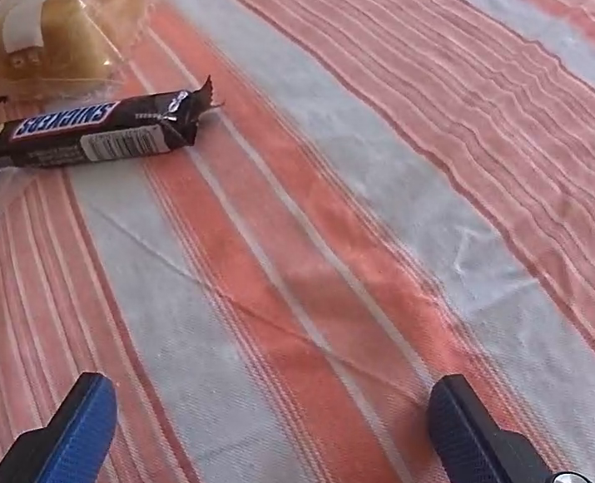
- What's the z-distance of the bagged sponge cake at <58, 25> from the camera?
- 172 millimetres
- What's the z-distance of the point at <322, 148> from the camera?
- 170 millimetres
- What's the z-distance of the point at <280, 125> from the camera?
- 179 millimetres
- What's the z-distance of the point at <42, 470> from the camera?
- 73 millimetres
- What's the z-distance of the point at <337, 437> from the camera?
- 118 millimetres
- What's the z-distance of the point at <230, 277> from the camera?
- 148 millimetres
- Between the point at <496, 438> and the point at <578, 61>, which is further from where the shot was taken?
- the point at <578, 61>
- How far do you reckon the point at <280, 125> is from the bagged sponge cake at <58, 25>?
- 97 millimetres
